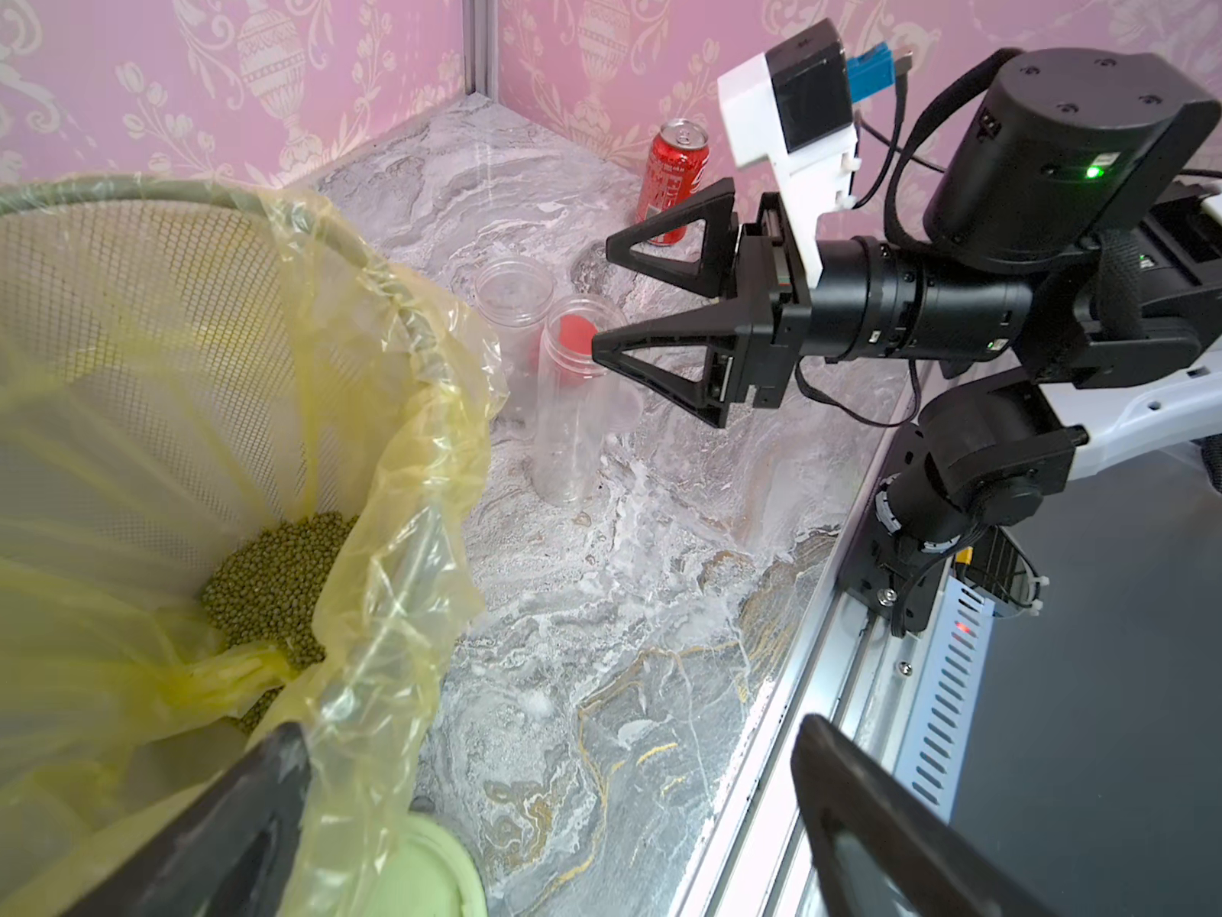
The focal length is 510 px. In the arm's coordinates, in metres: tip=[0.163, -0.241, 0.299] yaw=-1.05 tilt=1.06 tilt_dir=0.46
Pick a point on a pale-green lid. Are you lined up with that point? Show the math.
Pale-green lid: pixel (441, 875)
Spot straight below the gripper: (507, 796)
Error right in the picture: about -0.029 m
Error up in the picture: about -0.029 m
Picture right, in the arm's axes = (cos(yaw), sin(yaw)) = (cos(-1.05), sin(-1.05)) = (0.498, -0.867)
Picture up, in the arm's axes = (-sin(yaw), cos(yaw)) = (0.867, 0.498)
Move = error right * picture right + error up * picture up = -0.029 * (0.498, -0.867) + (-0.029) * (0.867, 0.498) = (-0.040, 0.011) m
New position = tip + move = (0.163, -0.241) + (-0.040, 0.011) = (0.123, -0.230) m
Distance to move = sqrt((-0.040)^2 + 0.011^2) = 0.041 m
Lined up (within 0.02 m)? 0.041 >= 0.02, so no
